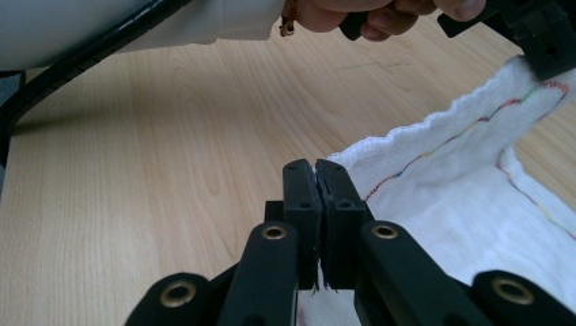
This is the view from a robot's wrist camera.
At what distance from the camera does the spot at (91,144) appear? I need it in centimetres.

The spot at (91,144) sits about 22.0 centimetres away.

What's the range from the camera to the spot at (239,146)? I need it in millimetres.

The camera is 238 millimetres from the spot at (239,146).

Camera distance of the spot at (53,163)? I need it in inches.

Estimated at 8.1 inches.

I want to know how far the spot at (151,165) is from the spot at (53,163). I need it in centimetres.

roughly 6.6 centimetres

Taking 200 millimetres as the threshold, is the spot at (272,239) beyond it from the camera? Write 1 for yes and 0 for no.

0

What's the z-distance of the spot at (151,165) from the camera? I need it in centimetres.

21.6 centimetres.

